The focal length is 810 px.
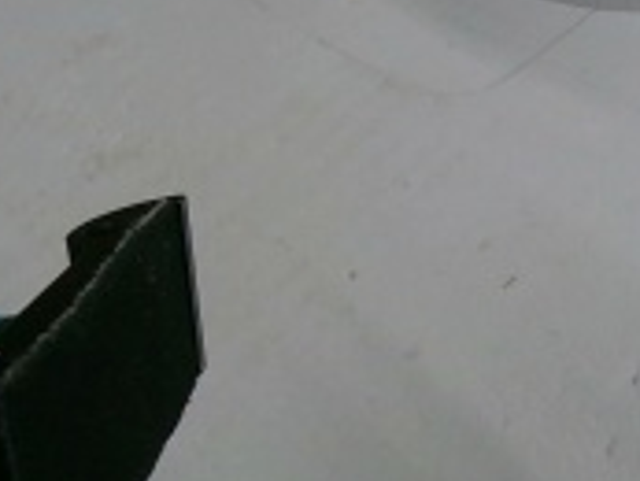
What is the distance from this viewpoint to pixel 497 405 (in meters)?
0.193

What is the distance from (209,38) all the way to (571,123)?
0.483 ft

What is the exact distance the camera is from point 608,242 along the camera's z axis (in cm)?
21.3

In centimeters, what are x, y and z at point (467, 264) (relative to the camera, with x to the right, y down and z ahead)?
(4.2, 0.7, 22.1)

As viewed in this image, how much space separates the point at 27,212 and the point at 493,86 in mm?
159

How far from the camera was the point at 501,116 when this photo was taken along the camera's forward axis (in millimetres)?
252

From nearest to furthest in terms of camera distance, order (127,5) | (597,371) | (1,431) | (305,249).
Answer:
(1,431) → (597,371) → (305,249) → (127,5)

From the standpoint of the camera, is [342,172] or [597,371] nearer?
[597,371]

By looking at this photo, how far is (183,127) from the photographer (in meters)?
0.286

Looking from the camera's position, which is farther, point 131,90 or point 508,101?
point 131,90

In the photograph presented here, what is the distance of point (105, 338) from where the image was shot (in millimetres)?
83

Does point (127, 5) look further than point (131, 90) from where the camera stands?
Yes

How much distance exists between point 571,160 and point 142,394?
17.8 cm

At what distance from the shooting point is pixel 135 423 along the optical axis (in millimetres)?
88

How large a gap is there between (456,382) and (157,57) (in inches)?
7.24

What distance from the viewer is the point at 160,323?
0.094m

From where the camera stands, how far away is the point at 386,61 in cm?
28.3

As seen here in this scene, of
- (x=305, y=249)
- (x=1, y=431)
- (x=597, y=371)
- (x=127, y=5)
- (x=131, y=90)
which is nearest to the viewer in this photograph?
(x=1, y=431)

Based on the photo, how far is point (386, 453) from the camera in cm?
19.3

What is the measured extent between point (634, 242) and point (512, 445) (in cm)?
6.8

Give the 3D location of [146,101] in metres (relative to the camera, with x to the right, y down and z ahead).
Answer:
(-0.062, -0.051, 0.301)

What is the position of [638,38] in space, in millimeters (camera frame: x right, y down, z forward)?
(109, -69, 260)

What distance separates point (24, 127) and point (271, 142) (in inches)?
3.88
